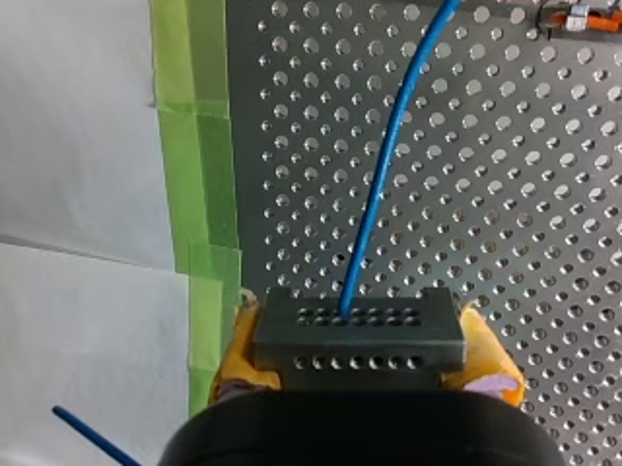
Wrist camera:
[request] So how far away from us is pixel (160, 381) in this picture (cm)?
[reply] 48.4 cm
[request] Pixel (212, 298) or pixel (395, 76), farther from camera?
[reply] pixel (212, 298)
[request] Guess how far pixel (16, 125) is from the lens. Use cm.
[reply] 43.4 cm
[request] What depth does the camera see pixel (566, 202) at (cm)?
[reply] 35.5 cm
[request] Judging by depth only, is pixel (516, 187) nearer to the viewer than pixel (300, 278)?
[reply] yes
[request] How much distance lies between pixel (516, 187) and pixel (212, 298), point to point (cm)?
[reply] 23.1 cm
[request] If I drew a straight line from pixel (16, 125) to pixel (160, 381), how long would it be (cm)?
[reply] 22.1 cm
